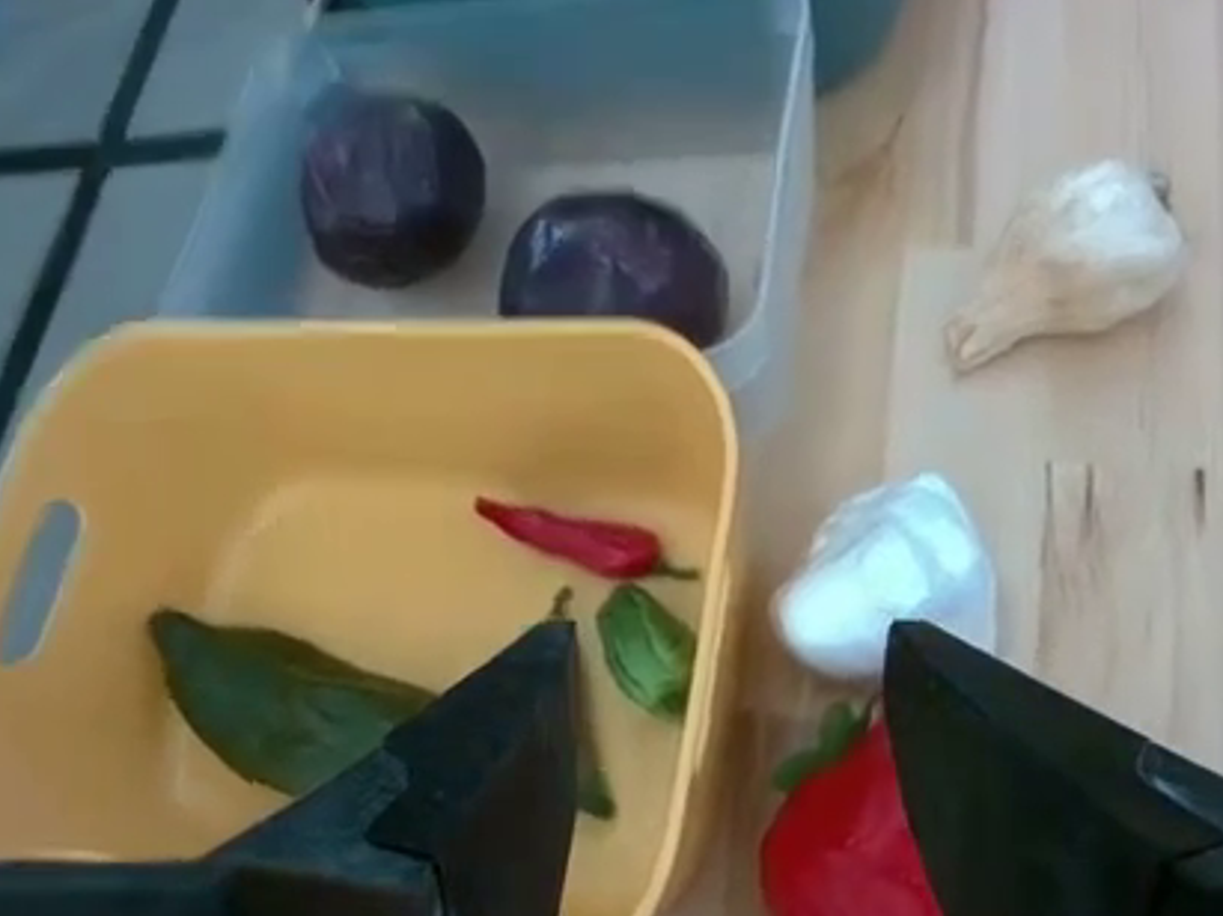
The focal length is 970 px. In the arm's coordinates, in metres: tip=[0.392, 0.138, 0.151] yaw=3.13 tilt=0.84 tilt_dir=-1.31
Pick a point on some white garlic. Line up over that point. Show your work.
White garlic: at (1087, 260)
Spot straight below the gripper: (834, 801)
Offset right in the image ≈ 0.073 m
Offset up in the image ≈ 0.134 m
Image right, in the arm's axes = (cos(yaw), sin(yaw)) = (cos(3.13), sin(3.13)) = (-1.000, 0.012)
Image up, in the arm's axes = (-sin(yaw), cos(yaw)) = (-0.012, -1.000)
Move = offset right * image right + offset up * image up = 0.073 * (-1.000, 0.012) + 0.134 * (-0.012, -1.000) = (-0.075, -0.133) m
Goal = tip + move = (0.392, 0.138) + (-0.075, -0.133) = (0.317, 0.005) m
Length of the move = sqrt((-0.075)^2 + (-0.133)^2) = 0.153 m
Lined up before the move (within 0.02 m)? 0.153 >= 0.02, so no
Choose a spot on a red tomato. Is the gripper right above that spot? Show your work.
Red tomato: at (843, 869)
Spot straight below the gripper: (834, 801)
Offset right in the image ≈ 0.000 m
Offset up in the image ≈ -0.013 m
Image right, in the arm's axes = (cos(yaw), sin(yaw)) = (cos(3.13), sin(3.13)) = (-1.000, 0.012)
Image up, in the arm's axes = (-sin(yaw), cos(yaw)) = (-0.012, -1.000)
Move = offset right * image right + offset up * image up = 0.000 * (-1.000, 0.012) + (-0.013) * (-0.012, -1.000) = (0.000, 0.013) m
Goal = tip + move = (0.392, 0.138) + (0.000, 0.013) = (0.392, 0.151) m
Length of the move = sqrt(0.000^2 + 0.013^2) = 0.013 m
Lined up (within 0.02 m)? 0.013 < 0.02, so yes
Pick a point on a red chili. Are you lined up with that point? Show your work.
Red chili: at (611, 548)
Spot straight below the gripper: (834, 801)
Offset right in the image ≈ -0.062 m
Offset up in the image ≈ 0.080 m
Image right, in the arm's axes = (cos(yaw), sin(yaw)) = (cos(3.13), sin(3.13)) = (-1.000, 0.012)
Image up, in the arm's axes = (-sin(yaw), cos(yaw)) = (-0.012, -1.000)
Move = offset right * image right + offset up * image up = -0.062 * (-1.000, 0.012) + 0.080 * (-0.012, -1.000) = (0.061, -0.081) m
Goal = tip + move = (0.392, 0.138) + (0.061, -0.081) = (0.453, 0.057) m
Length of the move = sqrt(0.061^2 + (-0.081)^2) = 0.101 m
Lined up (within 0.02 m)? 0.101 >= 0.02, so no
